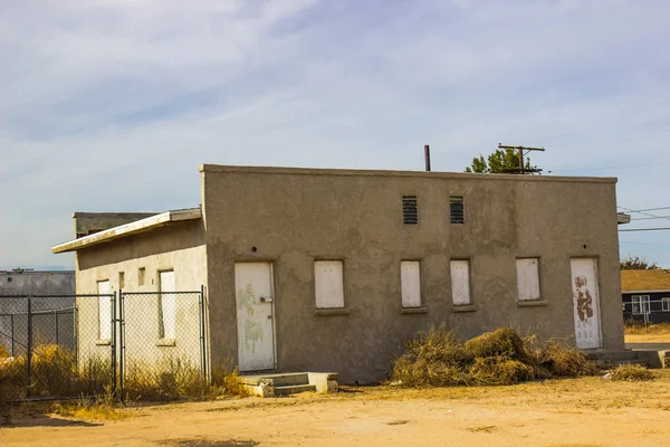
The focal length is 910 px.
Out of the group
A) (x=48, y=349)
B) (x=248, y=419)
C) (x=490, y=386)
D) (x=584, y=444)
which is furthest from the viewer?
(x=48, y=349)

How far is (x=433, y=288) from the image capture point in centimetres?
2125

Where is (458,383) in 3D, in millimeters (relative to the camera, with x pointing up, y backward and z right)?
(-3272, -18562, 2520)

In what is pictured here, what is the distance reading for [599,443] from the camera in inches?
420

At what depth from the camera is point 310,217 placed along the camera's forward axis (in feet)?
65.5

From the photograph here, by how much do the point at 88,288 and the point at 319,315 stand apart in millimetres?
9095

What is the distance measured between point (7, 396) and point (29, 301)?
190 centimetres

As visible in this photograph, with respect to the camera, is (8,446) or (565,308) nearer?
(8,446)

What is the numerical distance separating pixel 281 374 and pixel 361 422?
5.05m

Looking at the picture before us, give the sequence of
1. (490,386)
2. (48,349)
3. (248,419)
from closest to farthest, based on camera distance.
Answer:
(248,419)
(490,386)
(48,349)

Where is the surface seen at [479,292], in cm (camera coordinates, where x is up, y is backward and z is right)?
(-165, -2186, 348)

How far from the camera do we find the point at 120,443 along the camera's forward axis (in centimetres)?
1173

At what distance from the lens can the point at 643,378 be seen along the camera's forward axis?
1912 cm

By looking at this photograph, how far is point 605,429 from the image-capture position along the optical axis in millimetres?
11750

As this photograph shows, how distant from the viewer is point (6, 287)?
121 ft

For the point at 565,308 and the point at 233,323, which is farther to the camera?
the point at 565,308

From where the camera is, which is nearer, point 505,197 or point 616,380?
point 616,380

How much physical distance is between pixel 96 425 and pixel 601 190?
50.1ft

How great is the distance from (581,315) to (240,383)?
9.88m

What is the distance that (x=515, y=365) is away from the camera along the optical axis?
18672 millimetres

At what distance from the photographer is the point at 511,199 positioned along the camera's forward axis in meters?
22.6

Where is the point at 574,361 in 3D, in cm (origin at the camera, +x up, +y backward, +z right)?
(-309, -2034, 536)

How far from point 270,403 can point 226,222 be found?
173 inches
